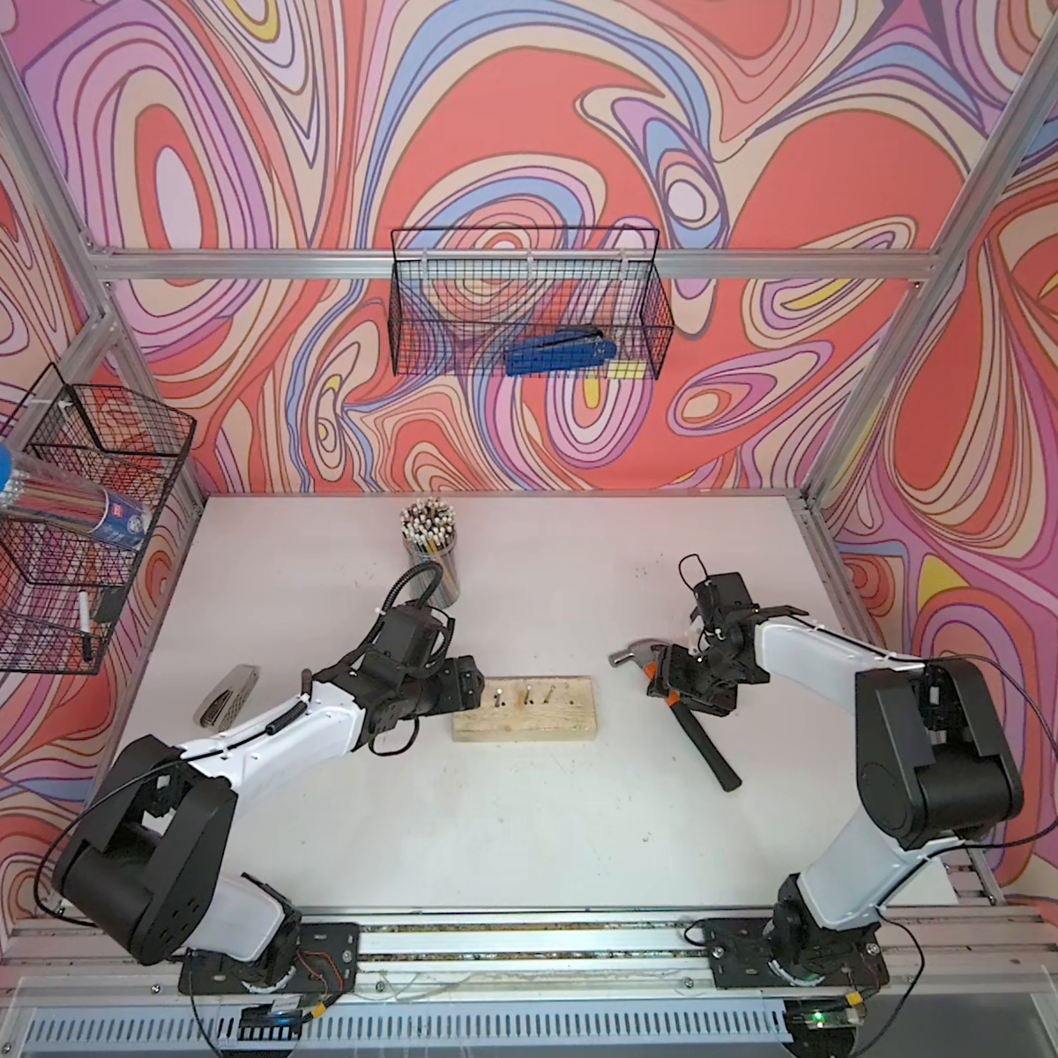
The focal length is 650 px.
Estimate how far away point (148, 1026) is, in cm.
71.1
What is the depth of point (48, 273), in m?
0.850
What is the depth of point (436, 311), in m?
0.998
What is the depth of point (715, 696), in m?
0.864
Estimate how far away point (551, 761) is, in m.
0.904
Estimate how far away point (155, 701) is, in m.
0.954
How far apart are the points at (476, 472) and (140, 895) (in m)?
0.924
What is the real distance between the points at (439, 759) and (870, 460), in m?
0.875
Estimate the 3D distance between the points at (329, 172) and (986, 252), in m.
0.876
